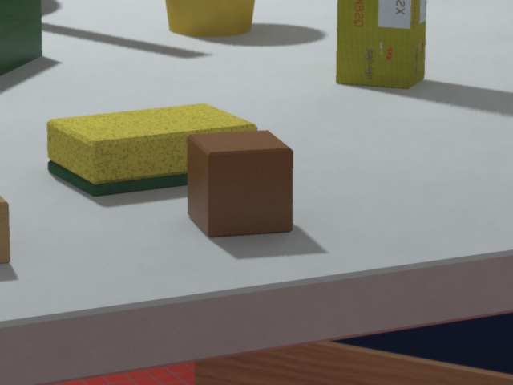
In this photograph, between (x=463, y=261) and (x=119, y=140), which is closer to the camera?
(x=463, y=261)

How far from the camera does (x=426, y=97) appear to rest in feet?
4.00

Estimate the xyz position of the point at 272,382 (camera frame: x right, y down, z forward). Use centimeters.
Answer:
(2.0, 23.9, 248.9)

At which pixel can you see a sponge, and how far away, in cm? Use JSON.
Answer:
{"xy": [131, 147], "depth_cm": 98.4}

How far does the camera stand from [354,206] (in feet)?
3.17

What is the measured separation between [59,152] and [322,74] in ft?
1.04

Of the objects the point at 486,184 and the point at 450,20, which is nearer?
the point at 486,184

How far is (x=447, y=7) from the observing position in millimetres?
1556

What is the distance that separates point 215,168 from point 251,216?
2.9 centimetres

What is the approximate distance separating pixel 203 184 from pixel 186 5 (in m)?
0.53

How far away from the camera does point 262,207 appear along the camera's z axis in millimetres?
912

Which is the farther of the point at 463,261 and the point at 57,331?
the point at 463,261

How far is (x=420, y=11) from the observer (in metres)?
1.25

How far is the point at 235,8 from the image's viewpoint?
1.42m

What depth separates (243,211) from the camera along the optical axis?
35.83 inches

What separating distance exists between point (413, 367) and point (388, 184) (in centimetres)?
139.7

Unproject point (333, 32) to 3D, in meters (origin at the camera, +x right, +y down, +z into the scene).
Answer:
(0.056, -0.117, 1.443)

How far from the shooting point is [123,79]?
127.1 centimetres
